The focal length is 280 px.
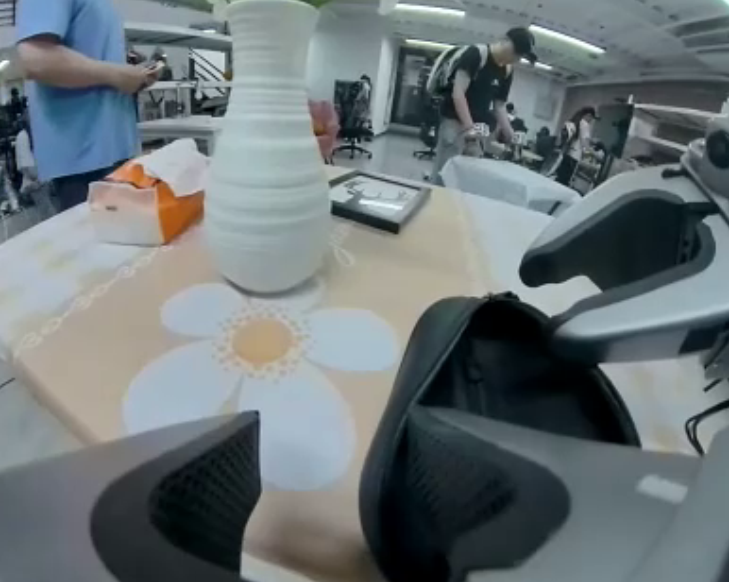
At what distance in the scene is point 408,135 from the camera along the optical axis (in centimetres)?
491.9

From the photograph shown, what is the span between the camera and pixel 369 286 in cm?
25.6

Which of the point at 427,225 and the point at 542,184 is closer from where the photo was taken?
the point at 427,225

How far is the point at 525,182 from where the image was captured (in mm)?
1601

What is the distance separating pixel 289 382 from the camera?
16.5cm

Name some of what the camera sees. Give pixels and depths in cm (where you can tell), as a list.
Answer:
- orange tissue box [150,203]: 22.4 cm
- white ribbed vase [269,155]: 15.8 cm
- case [491,363]

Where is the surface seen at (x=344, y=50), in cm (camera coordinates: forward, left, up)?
(397.4, 24.1, 417.1)

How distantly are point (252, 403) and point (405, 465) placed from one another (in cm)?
9.7

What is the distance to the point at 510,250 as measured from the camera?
37.0 cm

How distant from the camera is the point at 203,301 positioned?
7.98 inches

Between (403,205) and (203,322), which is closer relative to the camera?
(203,322)

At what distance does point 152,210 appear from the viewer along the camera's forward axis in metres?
0.227

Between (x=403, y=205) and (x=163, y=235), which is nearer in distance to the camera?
(x=163, y=235)

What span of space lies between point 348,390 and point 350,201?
0.977 ft

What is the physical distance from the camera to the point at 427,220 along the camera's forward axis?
0.407 metres

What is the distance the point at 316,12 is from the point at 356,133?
471.7cm

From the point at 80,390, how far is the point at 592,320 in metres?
0.271

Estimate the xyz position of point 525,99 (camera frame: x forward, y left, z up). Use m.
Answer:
(4.187, -2.985, 3.359)
